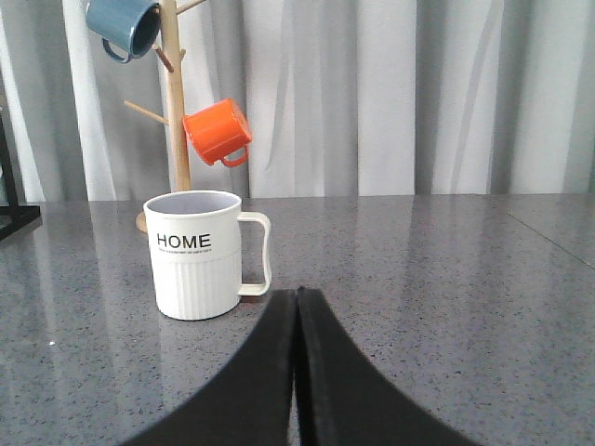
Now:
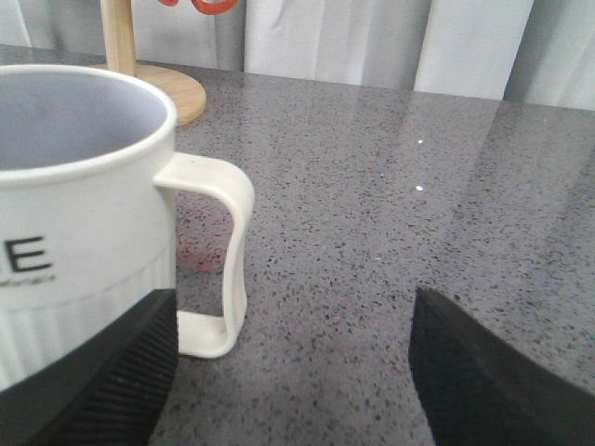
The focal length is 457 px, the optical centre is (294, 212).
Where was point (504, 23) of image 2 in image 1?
[401, 151]
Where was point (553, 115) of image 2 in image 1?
[445, 199]
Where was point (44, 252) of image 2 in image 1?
[209, 240]
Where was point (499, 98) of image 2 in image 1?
[412, 194]
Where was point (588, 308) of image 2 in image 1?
[434, 274]
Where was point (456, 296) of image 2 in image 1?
[370, 276]
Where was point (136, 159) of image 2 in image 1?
[233, 210]
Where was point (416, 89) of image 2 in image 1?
[360, 195]
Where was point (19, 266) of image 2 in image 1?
[202, 244]
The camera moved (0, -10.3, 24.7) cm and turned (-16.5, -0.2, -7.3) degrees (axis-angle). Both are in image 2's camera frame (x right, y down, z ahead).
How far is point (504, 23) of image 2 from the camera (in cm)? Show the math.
Same point in image 1: (401, 151)
Lens distortion: small
With the camera's turn undone = (401, 151) rotated by (16.5, 0.2, 7.3) degrees = (428, 24)
Parallax in x = 428 - 504 = -76 px
Pixels from centre = 428 - 294 = 134 px
Depth = (focal length × move right - pixels from centre × move ahead) / parallax = (457 × 0 - 134 × 24.7) / (-76) = (0 - 3309.8) / (-76) = -3309.8 / (-76) = 43.6 cm
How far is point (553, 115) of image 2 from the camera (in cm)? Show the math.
Same point in image 1: (445, 199)
Lens distortion: small
With the camera's turn undone = (445, 199) rotated by (16.5, 0.2, 7.3) degrees = (463, 84)
Parallax in x = 463 - 553 = -90 px
Pixels from centre = 463 - 294 = 169 px
Depth = (focal length × move right - pixels from centre × move ahead) / parallax = (457 × 0 - 169 × 24.7) / (-90) = (0 - 4174.3) / (-90) = -4174.3 / (-90) = 46.4 cm
